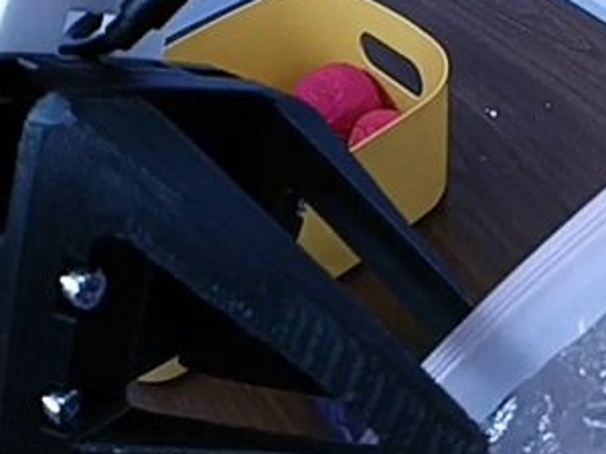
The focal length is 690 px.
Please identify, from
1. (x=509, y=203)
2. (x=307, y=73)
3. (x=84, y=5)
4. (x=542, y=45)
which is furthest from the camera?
(x=542, y=45)

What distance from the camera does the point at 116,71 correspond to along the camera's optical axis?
0.122 m

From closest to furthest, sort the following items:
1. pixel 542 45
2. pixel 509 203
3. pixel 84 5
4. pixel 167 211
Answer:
pixel 167 211 → pixel 84 5 → pixel 509 203 → pixel 542 45

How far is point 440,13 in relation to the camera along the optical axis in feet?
2.216

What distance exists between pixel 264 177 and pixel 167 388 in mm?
348

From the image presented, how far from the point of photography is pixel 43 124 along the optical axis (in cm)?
9.0

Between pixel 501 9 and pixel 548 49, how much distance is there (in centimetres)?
8.7

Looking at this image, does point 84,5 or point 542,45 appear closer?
point 84,5

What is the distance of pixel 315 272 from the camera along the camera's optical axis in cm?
9.8

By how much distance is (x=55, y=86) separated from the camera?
104 mm

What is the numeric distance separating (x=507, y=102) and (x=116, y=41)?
0.489 m

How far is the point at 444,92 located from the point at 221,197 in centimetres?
34.8

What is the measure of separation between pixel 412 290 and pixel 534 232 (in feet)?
1.194

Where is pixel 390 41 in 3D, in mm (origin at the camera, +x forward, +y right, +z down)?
(500, 64, -139)

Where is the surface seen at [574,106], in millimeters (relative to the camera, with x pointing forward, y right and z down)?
(543, 226, -105)

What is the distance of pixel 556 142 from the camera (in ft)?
1.708

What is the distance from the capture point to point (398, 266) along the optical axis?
0.443ft

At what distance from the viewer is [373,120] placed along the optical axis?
500 millimetres

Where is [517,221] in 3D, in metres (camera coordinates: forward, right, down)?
(0.480, 0.154, -0.005)

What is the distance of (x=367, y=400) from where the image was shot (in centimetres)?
9.4

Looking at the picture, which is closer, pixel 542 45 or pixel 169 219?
pixel 169 219

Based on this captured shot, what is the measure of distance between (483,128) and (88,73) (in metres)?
0.475

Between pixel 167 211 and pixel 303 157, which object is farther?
pixel 303 157
